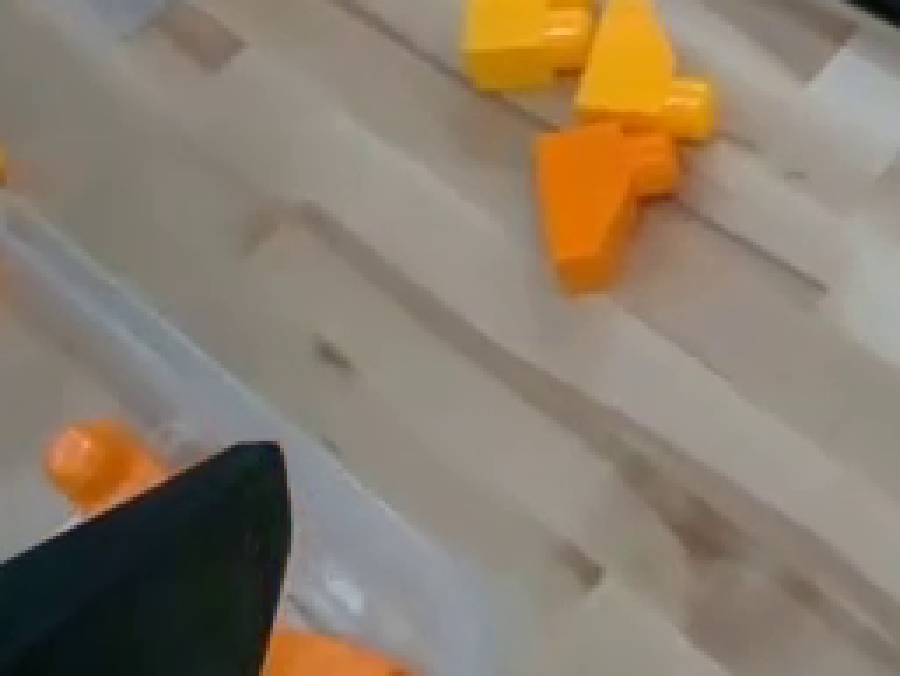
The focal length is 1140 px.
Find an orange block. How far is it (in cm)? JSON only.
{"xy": [604, 162], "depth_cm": 47.5}
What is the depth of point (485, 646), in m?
0.42
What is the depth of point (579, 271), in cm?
46.7
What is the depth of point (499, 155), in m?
0.52
